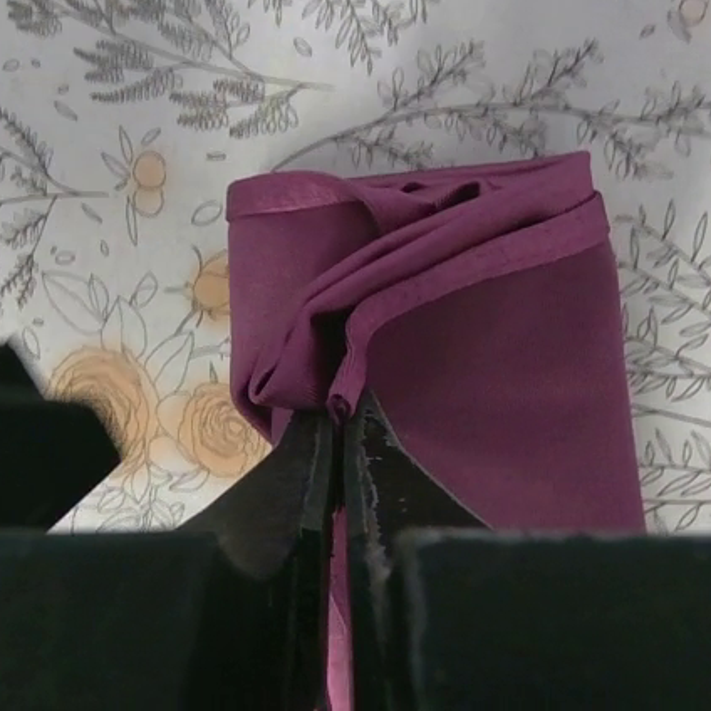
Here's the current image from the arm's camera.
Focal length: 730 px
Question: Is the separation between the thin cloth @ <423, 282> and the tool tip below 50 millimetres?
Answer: yes

